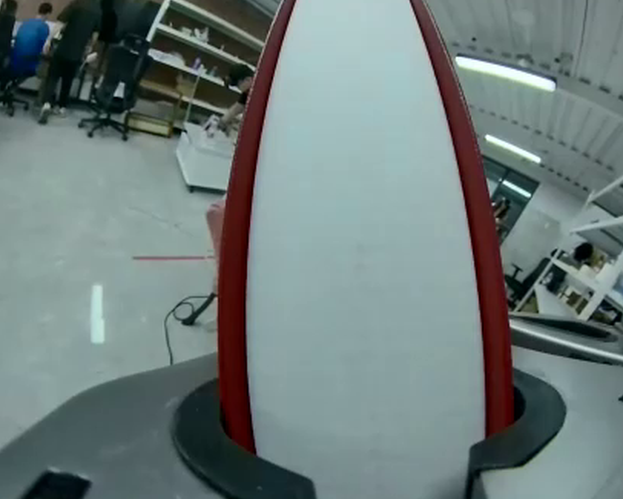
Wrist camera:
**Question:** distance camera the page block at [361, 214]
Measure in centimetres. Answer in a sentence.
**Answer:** It's roughly 6.0 cm from the lens.

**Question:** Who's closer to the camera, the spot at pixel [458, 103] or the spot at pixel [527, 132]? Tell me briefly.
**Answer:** The spot at pixel [458, 103], by the look of it.

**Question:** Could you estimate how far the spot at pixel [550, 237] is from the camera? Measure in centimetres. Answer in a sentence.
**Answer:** It's 347.4 cm away.

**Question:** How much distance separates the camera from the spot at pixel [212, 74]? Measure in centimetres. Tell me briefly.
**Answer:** Looks like 289.6 cm.

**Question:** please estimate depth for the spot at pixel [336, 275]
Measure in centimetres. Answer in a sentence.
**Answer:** It's roughly 5.9 cm from the lens.

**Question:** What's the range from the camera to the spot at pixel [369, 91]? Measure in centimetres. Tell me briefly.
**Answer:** Around 6.4 cm.

